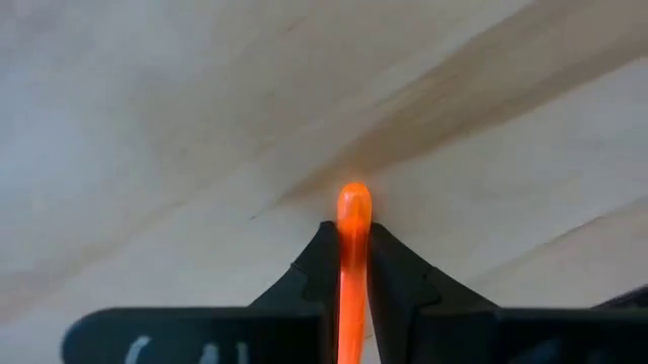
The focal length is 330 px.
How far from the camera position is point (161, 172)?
97 millimetres

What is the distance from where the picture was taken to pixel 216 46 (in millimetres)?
80

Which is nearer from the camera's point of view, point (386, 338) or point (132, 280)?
point (386, 338)

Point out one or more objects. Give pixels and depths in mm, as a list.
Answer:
- orange marker [352, 252]: 106 mm

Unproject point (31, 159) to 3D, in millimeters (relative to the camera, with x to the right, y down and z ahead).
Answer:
(-84, -7, 93)

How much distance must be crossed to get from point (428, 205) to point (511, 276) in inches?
2.12

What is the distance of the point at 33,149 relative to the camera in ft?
0.30

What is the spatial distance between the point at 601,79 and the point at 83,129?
14.3cm

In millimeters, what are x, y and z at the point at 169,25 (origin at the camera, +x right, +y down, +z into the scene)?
(-37, -38, 77)

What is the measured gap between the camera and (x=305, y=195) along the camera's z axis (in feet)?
0.34

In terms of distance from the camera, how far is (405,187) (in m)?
0.10

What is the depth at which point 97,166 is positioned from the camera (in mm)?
95

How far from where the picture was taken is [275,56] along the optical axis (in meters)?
0.08

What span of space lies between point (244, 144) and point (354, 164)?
0.108 ft

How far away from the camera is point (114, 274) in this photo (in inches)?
4.63

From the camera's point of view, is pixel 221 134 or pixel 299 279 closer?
pixel 299 279

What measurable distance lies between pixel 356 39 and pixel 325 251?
53 mm

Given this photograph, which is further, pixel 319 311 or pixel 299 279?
pixel 299 279
